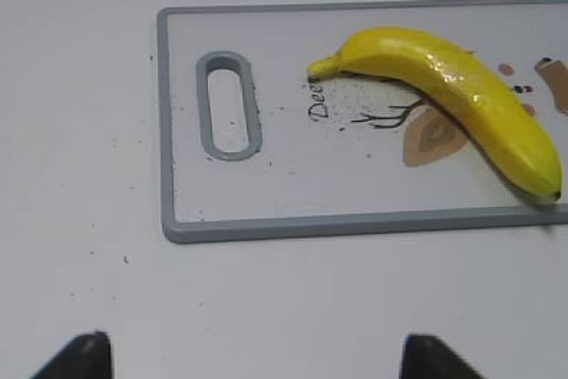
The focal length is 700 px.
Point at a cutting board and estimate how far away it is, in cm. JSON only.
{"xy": [273, 155], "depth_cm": 45.6}
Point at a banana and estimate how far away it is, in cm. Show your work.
Pixel: (413, 56)
Edge pixels: (346, 42), (556, 153)
Size in pixels = √((556 - 346)² + (153 - 42)²) = 238 px
True size ≈ 16.0 cm
Distance from the camera = focal length · true size / size in pixels = 700 · 16.0 / 238 = 47.1 cm
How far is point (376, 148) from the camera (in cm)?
46.5
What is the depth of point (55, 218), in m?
0.421
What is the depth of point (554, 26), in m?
0.560
